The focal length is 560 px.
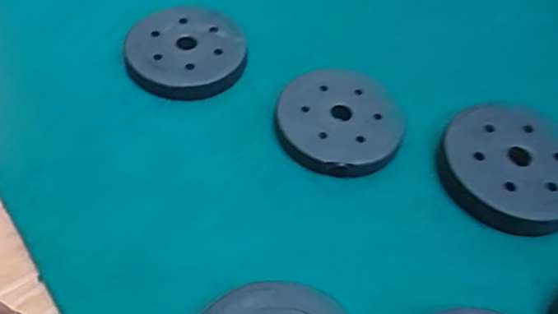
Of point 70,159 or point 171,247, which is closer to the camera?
point 171,247

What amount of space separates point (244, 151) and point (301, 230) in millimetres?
131

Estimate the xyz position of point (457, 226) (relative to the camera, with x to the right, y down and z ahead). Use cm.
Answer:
(21.9, 8.5, 68.6)

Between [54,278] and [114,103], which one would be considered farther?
[114,103]

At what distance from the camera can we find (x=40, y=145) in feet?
2.462

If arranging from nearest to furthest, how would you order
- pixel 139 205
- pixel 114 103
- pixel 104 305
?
pixel 104 305 → pixel 139 205 → pixel 114 103

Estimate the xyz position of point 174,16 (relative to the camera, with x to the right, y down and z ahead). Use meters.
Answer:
(-0.159, -0.212, 0.844)

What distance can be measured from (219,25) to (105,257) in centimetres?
37.7

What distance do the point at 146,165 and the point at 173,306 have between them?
0.635 feet

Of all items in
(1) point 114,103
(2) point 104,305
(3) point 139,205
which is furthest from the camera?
(1) point 114,103

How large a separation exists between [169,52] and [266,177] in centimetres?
24.1

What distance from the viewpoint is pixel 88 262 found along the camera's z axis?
2.069ft

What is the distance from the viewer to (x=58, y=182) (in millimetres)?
701

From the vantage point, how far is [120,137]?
0.735 m

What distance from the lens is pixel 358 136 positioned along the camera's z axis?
2.422ft

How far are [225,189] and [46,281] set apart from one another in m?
0.227

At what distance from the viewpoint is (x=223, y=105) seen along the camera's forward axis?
0.770 metres

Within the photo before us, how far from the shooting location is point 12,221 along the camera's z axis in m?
0.659

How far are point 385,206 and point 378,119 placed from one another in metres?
0.128

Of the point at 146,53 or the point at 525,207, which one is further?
the point at 146,53

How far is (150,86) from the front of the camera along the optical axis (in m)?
0.770

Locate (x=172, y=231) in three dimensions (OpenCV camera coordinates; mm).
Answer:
(-126, 88, 657)

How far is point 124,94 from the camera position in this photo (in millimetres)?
781
